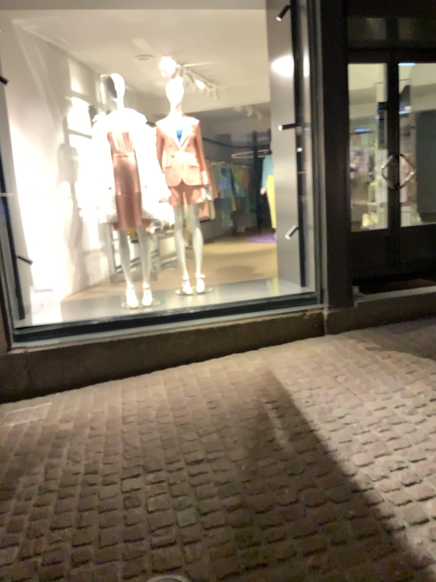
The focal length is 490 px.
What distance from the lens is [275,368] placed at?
11.5ft

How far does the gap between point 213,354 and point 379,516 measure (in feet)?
7.00

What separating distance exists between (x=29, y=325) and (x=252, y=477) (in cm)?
223

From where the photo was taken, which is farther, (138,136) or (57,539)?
(138,136)

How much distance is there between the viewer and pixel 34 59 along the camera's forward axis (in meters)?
4.54

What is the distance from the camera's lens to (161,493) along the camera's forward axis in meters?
2.26

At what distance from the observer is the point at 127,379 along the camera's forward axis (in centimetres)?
370

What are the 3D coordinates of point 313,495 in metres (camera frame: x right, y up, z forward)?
(0.41, -0.90, 2.09)

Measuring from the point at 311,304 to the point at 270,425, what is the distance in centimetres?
159

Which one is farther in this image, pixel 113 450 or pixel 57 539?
pixel 113 450

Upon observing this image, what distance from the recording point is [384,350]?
359 cm

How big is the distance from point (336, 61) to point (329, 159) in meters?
0.74

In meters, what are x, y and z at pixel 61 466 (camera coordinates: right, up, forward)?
(-0.83, -0.97, 2.61)

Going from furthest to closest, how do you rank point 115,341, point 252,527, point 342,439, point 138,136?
point 138,136 > point 115,341 > point 342,439 > point 252,527

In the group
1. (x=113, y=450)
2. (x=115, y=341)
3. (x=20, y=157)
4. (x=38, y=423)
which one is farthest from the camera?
(x=20, y=157)

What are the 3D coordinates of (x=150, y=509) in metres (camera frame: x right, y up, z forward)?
(-0.30, -0.99, 2.15)

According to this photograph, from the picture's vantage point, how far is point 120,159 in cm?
394

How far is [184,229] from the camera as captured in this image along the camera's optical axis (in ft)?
14.7

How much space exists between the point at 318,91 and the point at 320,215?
0.99 metres

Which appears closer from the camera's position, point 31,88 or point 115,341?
point 115,341

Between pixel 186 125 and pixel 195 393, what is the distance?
2483 mm

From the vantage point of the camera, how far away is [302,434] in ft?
8.52

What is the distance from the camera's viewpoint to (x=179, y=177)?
4.41 m
